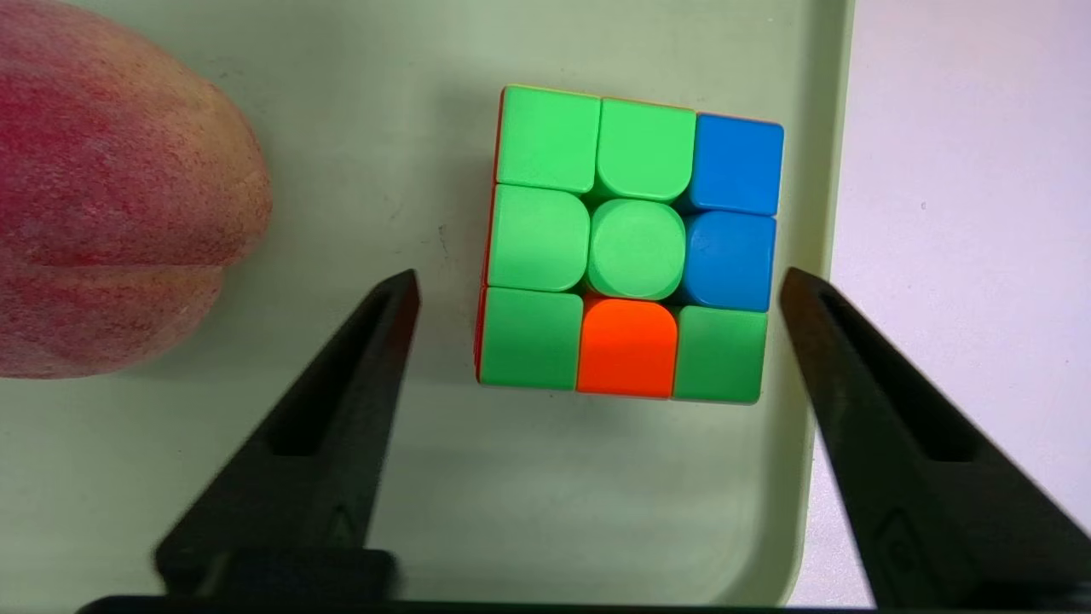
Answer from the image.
the peach at (112, 195) to the cube at (631, 243) dist: 85 mm
width (the cube at (631, 243)): 18 mm
the cube at (631, 243) distance from viewpoint: 103 mm
